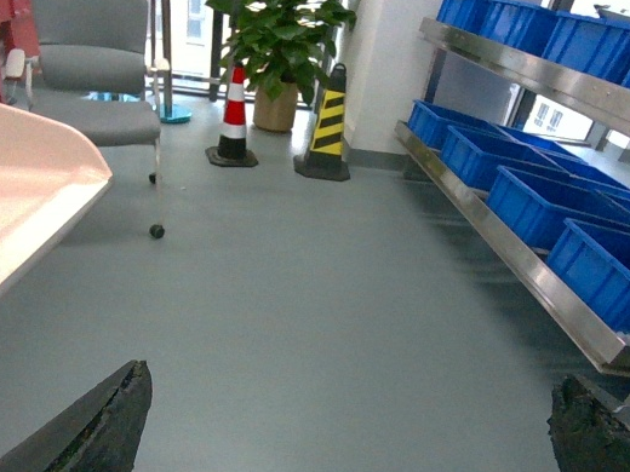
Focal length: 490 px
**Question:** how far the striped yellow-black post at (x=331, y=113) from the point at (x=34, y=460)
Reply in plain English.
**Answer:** I'd say 2.89 m.

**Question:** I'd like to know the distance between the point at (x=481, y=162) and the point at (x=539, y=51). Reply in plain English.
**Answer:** Roughly 0.46 m.

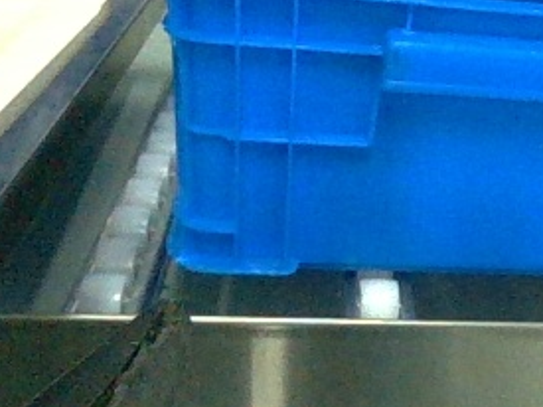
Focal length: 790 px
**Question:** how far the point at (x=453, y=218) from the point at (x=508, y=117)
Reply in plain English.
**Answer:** I'd say 0.07 m.

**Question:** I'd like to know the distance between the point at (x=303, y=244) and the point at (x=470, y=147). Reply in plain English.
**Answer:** Roughly 0.11 m.

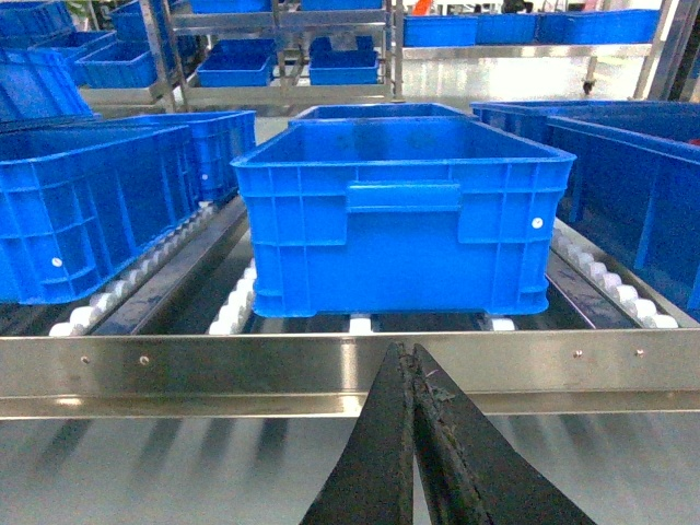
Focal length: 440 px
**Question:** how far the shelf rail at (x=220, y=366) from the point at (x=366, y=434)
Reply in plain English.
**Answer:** I'd say 0.39 m.

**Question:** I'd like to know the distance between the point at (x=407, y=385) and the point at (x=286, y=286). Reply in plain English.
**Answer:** Roughly 0.39 m.

